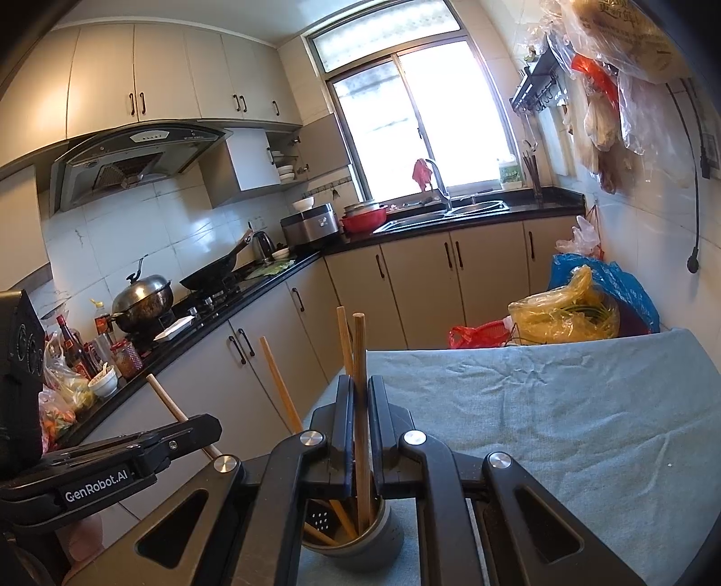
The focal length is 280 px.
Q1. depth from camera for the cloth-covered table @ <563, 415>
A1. It's roughly 0.25 meters from the lens.

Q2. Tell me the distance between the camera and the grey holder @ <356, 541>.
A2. Looks like 0.14 meters.

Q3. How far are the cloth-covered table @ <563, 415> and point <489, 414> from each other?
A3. Around 0.10 meters, point to point.

